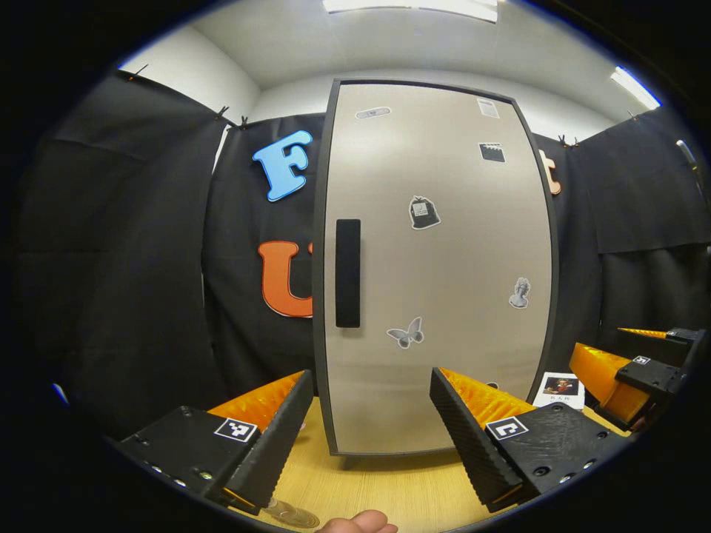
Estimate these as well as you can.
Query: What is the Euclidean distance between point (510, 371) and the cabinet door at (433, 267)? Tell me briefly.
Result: Point (510, 371) and the cabinet door at (433, 267) are 0.225 m apart.
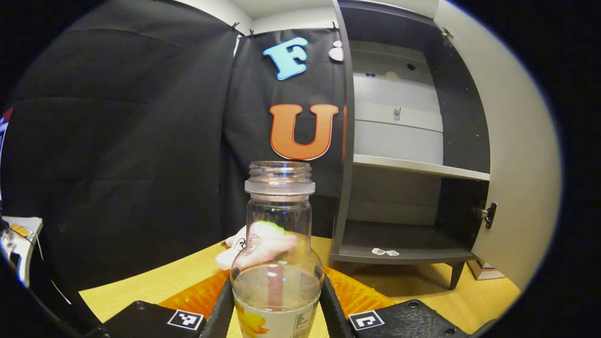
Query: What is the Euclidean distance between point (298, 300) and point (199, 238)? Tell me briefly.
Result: Point (298, 300) and point (199, 238) are 0.879 m apart.
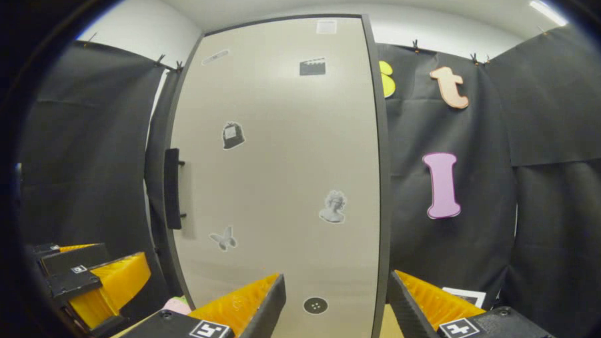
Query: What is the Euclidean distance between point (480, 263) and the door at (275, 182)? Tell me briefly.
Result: Point (480, 263) and the door at (275, 182) are 0.949 m apart.
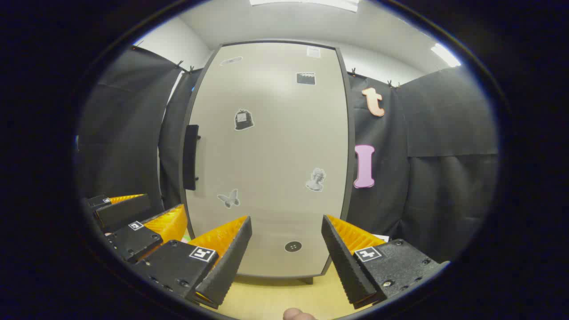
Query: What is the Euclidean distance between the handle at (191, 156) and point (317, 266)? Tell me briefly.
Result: The handle at (191, 156) and point (317, 266) are 0.466 m apart.
